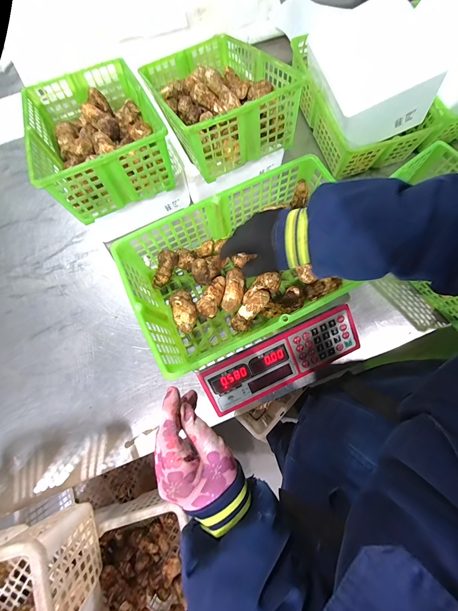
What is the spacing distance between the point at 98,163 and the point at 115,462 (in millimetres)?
523

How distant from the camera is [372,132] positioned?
1.818 ft

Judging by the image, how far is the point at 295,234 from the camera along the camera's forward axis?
294 mm

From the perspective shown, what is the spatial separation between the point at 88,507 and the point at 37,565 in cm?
15.1

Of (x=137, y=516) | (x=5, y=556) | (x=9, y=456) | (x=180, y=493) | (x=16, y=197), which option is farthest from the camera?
(x=16, y=197)

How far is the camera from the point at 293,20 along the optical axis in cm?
72.0

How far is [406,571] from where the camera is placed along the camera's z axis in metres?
0.136

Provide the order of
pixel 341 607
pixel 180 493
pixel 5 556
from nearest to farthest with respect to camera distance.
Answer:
pixel 341 607
pixel 180 493
pixel 5 556

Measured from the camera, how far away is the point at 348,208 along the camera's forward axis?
0.258 meters

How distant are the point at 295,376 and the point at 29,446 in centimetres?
53.2

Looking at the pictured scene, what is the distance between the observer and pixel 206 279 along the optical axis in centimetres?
42.9

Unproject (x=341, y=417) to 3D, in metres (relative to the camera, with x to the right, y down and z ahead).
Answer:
(0.165, 0.164, 0.384)

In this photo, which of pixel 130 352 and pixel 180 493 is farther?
pixel 130 352

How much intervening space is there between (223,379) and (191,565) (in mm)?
259

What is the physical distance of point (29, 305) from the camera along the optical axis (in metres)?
0.565

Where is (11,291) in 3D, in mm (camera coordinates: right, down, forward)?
(-475, -31, 572)

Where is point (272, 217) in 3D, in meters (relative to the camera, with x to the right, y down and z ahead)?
(0.057, -0.115, 0.343)

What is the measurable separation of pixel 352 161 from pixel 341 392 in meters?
0.479

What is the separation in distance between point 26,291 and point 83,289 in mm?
124

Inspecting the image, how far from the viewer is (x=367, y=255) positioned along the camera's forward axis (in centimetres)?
26.8

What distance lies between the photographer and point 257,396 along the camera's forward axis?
48.6 cm

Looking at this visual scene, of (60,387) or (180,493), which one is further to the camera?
(60,387)

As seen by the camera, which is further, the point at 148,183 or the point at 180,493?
the point at 148,183
